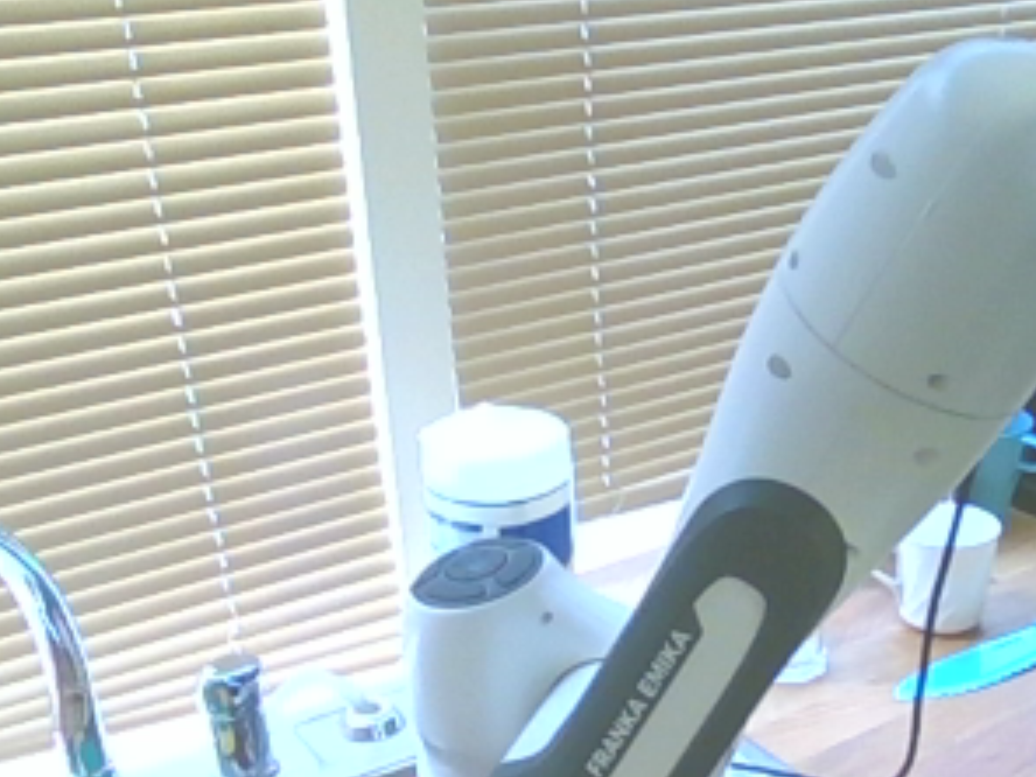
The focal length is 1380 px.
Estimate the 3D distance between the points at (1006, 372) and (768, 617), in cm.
12.3
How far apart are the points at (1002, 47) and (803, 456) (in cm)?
15.5
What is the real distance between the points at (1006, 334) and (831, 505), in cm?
8.6
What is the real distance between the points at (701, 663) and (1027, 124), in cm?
22.4
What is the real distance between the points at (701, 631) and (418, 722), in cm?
23.0
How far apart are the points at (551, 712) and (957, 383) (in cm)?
25.4
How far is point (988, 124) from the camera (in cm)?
45.1
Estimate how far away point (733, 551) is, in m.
0.51
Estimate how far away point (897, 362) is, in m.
0.49
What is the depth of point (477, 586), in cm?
67.1
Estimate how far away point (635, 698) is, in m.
0.55
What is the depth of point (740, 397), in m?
0.53
